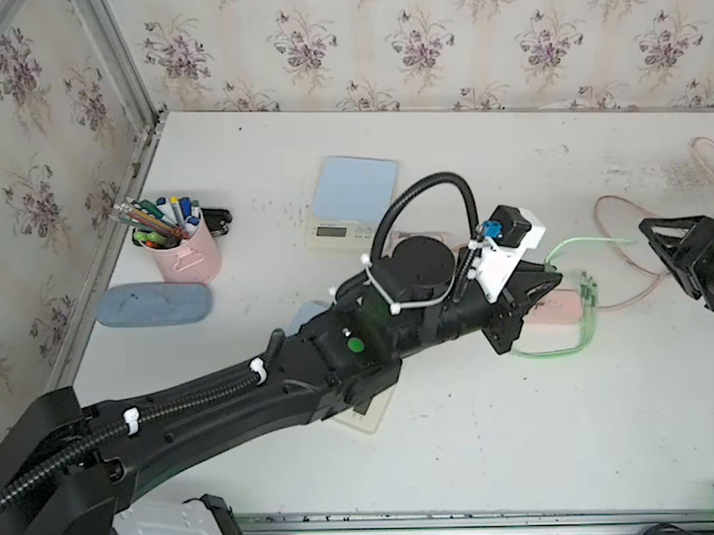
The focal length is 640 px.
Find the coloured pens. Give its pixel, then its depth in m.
(162, 221), 0.940 m
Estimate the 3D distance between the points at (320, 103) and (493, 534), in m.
0.79
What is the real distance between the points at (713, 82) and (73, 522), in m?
1.19
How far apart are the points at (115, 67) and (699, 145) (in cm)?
104.7
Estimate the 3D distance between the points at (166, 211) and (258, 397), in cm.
52.5
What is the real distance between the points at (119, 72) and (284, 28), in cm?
30.5
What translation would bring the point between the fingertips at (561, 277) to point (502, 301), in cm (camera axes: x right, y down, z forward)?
-7.1, 1.1, -8.1
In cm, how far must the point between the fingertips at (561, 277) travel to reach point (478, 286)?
11.2
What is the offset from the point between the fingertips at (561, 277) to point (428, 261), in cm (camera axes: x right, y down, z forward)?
-14.1, -3.6, -13.7
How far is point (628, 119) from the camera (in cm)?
123.4
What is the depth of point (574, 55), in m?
1.18
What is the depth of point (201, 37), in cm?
112.4
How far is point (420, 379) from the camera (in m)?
0.90
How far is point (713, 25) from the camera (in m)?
1.14
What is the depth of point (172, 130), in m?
1.20
